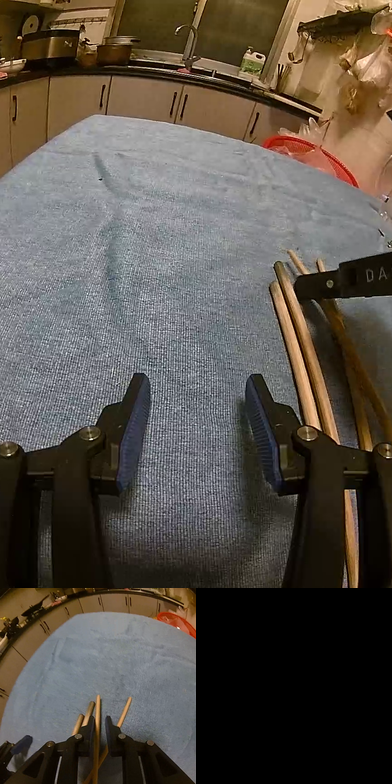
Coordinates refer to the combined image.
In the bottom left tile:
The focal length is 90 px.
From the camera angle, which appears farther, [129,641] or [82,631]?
[82,631]

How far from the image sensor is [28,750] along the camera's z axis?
0.111 metres

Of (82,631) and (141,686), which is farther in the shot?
(82,631)

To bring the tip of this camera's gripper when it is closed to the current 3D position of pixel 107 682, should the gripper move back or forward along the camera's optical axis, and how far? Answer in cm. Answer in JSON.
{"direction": "forward", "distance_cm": 2.1}

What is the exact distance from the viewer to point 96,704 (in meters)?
0.128

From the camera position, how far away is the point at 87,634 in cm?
22.6

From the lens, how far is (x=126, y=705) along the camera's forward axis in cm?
12.3

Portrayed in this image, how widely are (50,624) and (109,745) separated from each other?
1.155 metres

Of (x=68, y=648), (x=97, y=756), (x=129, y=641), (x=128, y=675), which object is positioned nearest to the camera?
(x=97, y=756)

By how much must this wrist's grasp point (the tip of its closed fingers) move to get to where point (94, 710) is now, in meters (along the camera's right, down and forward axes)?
(-0.007, -0.013, 0.003)

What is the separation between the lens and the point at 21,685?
0.192 m

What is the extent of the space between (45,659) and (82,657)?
11.1cm

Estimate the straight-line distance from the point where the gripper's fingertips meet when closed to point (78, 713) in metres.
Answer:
0.032

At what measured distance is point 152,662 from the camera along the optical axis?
0.149 meters

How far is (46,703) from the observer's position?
150mm

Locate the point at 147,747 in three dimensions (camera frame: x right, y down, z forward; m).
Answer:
(0.041, 0.050, 0.057)

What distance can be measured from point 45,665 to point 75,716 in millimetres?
156

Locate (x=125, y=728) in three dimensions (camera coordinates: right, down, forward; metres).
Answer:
(0.037, 0.056, 0.110)

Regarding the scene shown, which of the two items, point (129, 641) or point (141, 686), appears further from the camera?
point (129, 641)

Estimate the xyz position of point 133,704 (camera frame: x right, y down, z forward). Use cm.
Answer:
(5.0, 2.5, 12.3)

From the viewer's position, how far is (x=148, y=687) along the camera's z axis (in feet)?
0.427

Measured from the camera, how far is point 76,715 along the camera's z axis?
131 millimetres

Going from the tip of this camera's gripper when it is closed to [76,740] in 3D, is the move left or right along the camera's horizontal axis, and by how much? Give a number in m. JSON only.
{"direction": "left", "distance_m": 0.021}

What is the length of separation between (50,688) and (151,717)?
0.181 m

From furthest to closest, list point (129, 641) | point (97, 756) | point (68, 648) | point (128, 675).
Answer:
point (68, 648) → point (129, 641) → point (128, 675) → point (97, 756)

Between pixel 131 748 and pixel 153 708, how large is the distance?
0.262ft

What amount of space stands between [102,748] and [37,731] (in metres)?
0.119
